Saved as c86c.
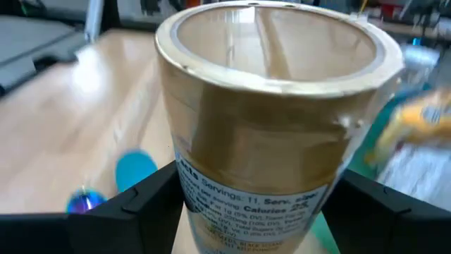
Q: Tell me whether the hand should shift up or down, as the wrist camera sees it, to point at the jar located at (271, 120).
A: up
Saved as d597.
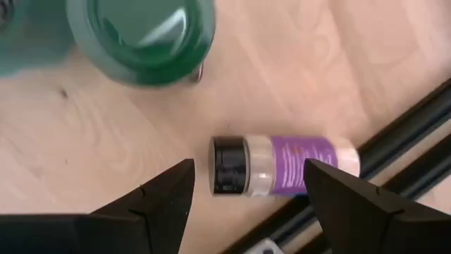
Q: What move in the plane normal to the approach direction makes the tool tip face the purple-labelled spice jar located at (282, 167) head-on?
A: right: 2.7 cm; down: 2.5 cm
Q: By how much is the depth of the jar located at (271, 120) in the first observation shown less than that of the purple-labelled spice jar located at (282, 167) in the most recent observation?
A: 11.2 cm
